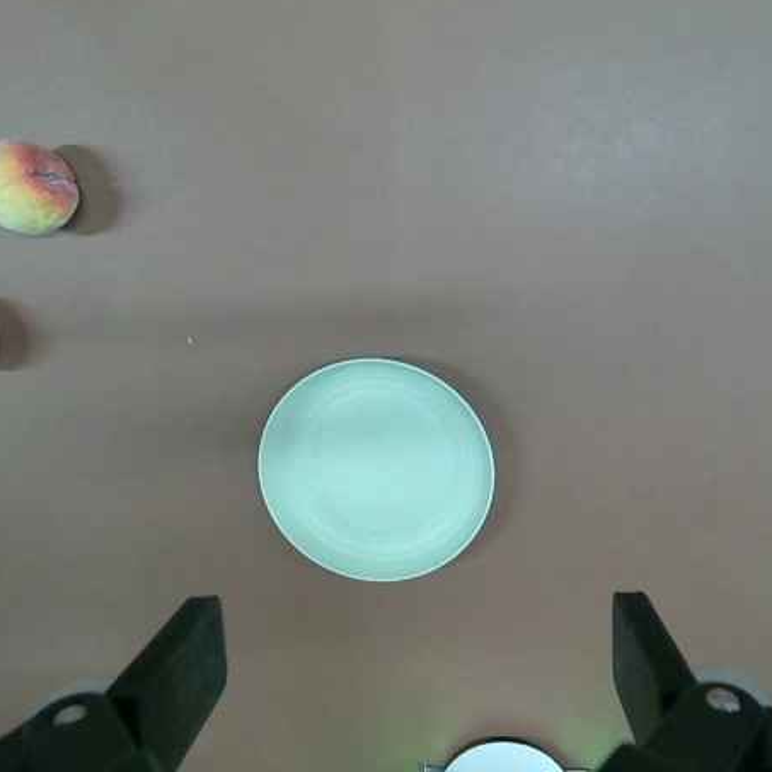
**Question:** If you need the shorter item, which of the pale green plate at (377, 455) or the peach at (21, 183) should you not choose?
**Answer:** The pale green plate.

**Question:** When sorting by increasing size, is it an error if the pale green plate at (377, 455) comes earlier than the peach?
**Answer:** Yes.

